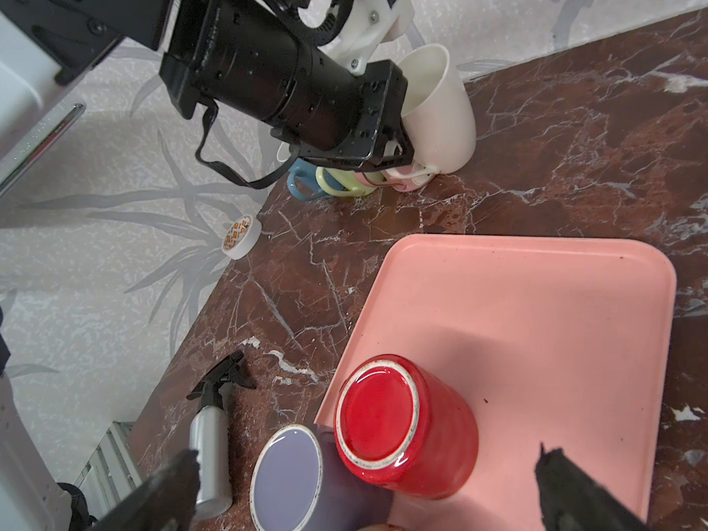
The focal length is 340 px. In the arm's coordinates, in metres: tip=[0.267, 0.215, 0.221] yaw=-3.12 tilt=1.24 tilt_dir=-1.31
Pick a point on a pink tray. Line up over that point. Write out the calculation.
Pink tray: at (535, 321)
Where the gripper would land: (539, 528)
Gap right in the picture: about 0.043 m
Gap up in the picture: about 0.135 m
Picture right, in the arm's axes = (cos(yaw), sin(yaw)) = (cos(-3.12), sin(-3.12)) = (-1.000, -0.022)
Picture up, in the arm's axes = (-sin(yaw), cos(yaw)) = (0.022, -1.000)
Move = gap right * picture right + gap up * picture up = 0.043 * (-1.000, -0.022) + 0.135 * (0.022, -1.000) = (-0.040, -0.136) m
Goal = tip + move = (0.267, 0.215) + (-0.040, -0.136) = (0.227, 0.079) m
Distance to move = sqrt((-0.040)^2 + (-0.136)^2) = 0.142 m
Lined up before moving (within 0.02 m)? 0.142 >= 0.02, so no
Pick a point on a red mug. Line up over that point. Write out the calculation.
Red mug: at (405, 423)
Where the gripper would land: (539, 528)
Gap right in the picture: about -0.050 m
Gap up in the picture: about 0.051 m
Picture right, in the arm's axes = (cos(yaw), sin(yaw)) = (cos(-3.12), sin(-3.12)) = (-1.000, -0.022)
Picture up, in the arm's axes = (-sin(yaw), cos(yaw)) = (0.022, -1.000)
Move = gap right * picture right + gap up * picture up = -0.050 * (-1.000, -0.022) + 0.051 * (0.022, -1.000) = (0.051, -0.050) m
Goal = tip + move = (0.267, 0.215) + (0.051, -0.050) = (0.318, 0.165) m
Distance to move = sqrt(0.051^2 + (-0.050)^2) = 0.071 m
Lined up before moving (within 0.02 m)? 0.071 >= 0.02, so no
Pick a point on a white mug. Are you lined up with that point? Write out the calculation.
White mug: at (435, 115)
Where the gripper would land: (539, 528)
Gap right in the picture: about 0.031 m (measured in the arm's xy plane; from this camera angle, the point appears left of the landing spot)
Gap up in the picture: about 0.278 m
Picture right, in the arm's axes = (cos(yaw), sin(yaw)) = (cos(-3.12), sin(-3.12)) = (-1.000, -0.022)
Picture up, in the arm's axes = (-sin(yaw), cos(yaw)) = (0.022, -1.000)
Move = gap right * picture right + gap up * picture up = 0.031 * (-1.000, -0.022) + 0.278 * (0.022, -1.000) = (-0.025, -0.279) m
Goal = tip + move = (0.267, 0.215) + (-0.025, -0.279) = (0.242, -0.064) m
Distance to move = sqrt((-0.025)^2 + (-0.279)^2) = 0.280 m
Lined up (within 0.02 m)? 0.280 >= 0.02, so no
